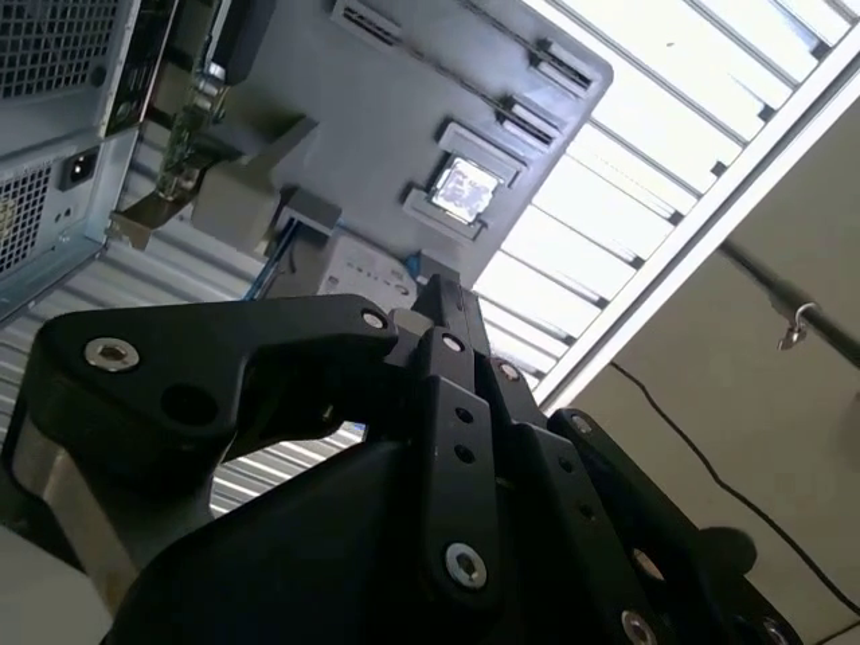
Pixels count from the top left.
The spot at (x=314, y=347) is 273 mm above the work surface.
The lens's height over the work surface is 352 mm.
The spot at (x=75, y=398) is 303 mm above the work surface.
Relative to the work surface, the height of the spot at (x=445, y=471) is 298 mm.
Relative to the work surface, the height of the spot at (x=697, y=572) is 301 mm.
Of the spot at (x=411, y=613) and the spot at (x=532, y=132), the spot at (x=532, y=132) is lower.
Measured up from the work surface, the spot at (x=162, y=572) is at 320 mm.
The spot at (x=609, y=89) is 0 mm above the work surface.
